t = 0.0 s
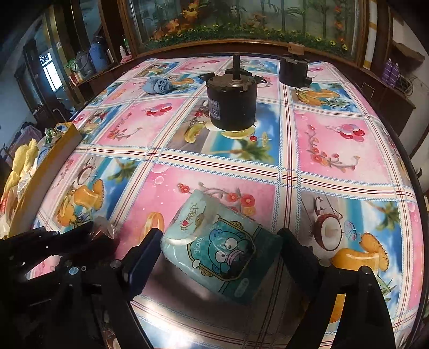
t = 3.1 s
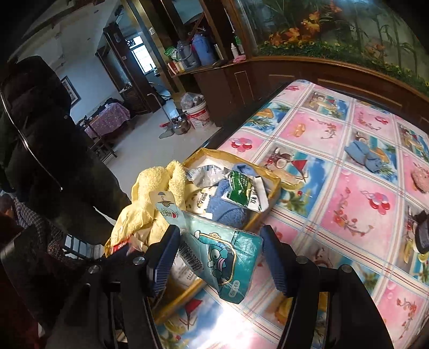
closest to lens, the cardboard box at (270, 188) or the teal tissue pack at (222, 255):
teal tissue pack
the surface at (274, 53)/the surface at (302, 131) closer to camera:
surface at (302, 131)
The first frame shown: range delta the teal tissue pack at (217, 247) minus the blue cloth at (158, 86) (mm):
-164
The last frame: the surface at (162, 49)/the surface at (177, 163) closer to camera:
surface at (177, 163)
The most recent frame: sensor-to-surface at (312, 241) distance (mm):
189
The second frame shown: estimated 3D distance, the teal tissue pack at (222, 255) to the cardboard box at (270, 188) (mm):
149
